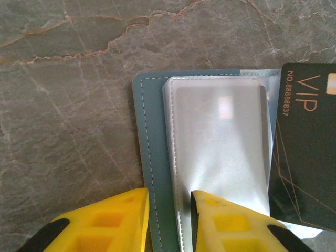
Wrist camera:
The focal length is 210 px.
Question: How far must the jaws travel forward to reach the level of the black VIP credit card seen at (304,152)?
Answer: The black VIP credit card seen at (304,152): 0.8 inches.

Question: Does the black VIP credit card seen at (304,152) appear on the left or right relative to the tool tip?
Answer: The answer is right.

